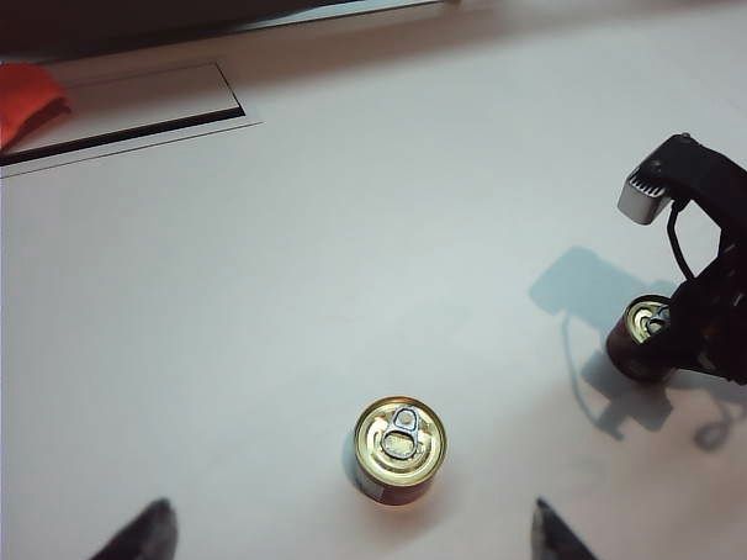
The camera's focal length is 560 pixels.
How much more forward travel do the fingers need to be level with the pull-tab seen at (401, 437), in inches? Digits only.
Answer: 7.2
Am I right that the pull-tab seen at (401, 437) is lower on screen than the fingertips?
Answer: no
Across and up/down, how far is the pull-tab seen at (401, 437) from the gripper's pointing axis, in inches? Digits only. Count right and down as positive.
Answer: (0.2, 5.9)
